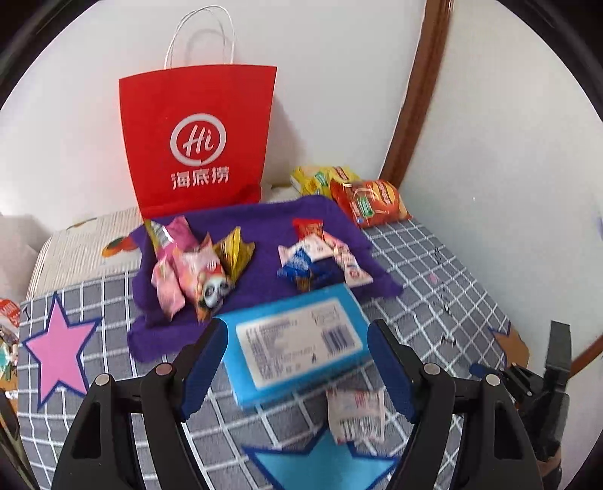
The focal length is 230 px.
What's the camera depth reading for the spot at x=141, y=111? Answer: about 0.208 m
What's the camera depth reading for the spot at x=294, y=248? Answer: about 0.347 m
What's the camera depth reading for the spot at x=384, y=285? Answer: about 0.328 m
